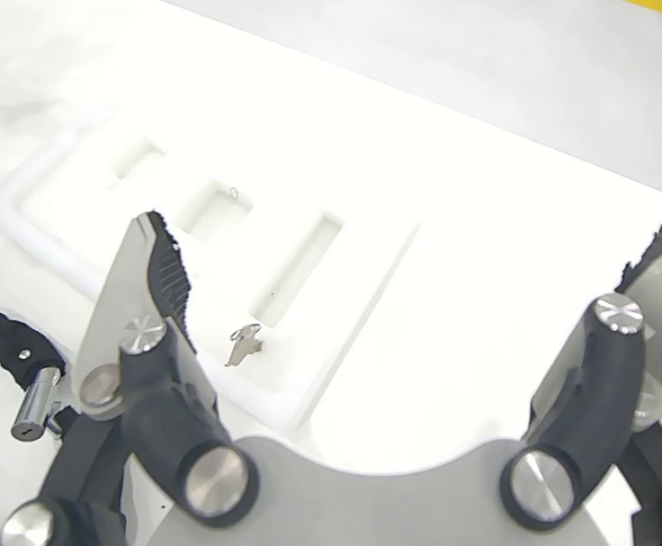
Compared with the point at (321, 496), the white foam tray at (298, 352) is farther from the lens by 0.248 meters.
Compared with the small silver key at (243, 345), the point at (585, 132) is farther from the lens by 0.808 meters.
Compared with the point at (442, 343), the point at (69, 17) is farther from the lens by 0.154 meters.
